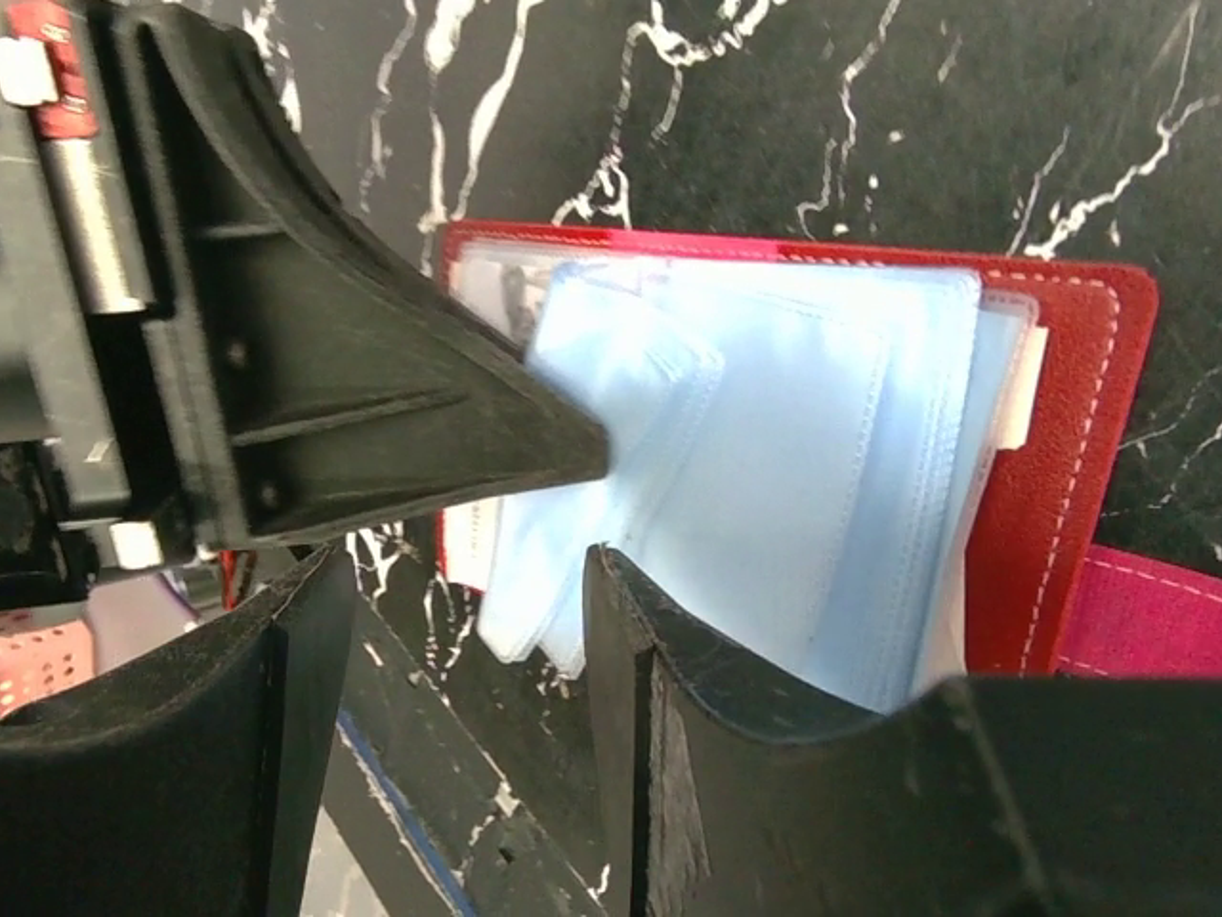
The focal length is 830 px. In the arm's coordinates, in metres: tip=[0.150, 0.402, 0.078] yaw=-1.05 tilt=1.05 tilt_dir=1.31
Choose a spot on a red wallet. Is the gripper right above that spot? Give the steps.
Red wallet: at (1096, 297)
Spot straight below the gripper: (672, 509)
Error right in the image ≈ 0.077 m
Error up in the image ≈ 0.047 m
Image right, in the arm's axes = (cos(yaw), sin(yaw)) = (cos(-1.05), sin(-1.05)) = (0.498, -0.867)
Image up, in the arm's axes = (-sin(yaw), cos(yaw)) = (0.867, 0.498)
Move = error right × image right + error up × image up = 0.077 × (0.498, -0.867) + 0.047 × (0.867, 0.498) = (0.079, -0.043) m
New position = tip + move = (0.150, 0.402) + (0.079, -0.043) = (0.229, 0.359) m
Length of the move = √(0.079² + (-0.043)²) = 0.090 m
Lined up (within 0.02 m)? 0.090 ≥ 0.02, so no
